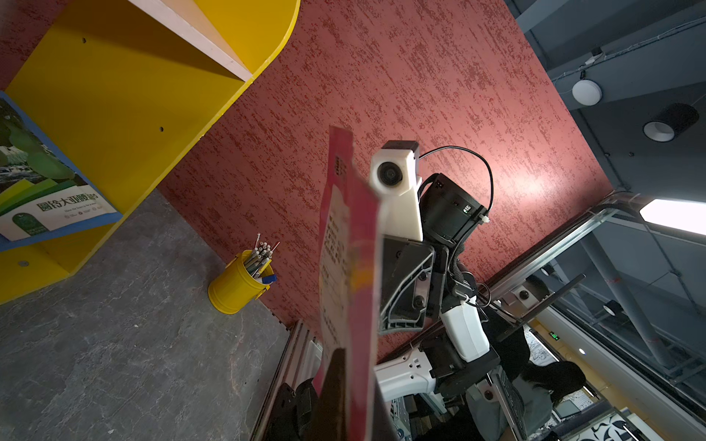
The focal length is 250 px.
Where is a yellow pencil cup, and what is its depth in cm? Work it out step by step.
Position in the image: (234, 288)
Edge pixels: (225, 268), (248, 301)
Span in the image = √((248 - 225)² + (301 - 268)²) = 40 px
Physical span ≈ 8.8 cm
Depth = focal length × physical span / span in the image = 250 × 8.8 / 40 = 55.0 cm
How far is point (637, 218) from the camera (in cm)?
59.9
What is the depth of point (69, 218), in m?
0.289
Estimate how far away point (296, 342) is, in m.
0.706
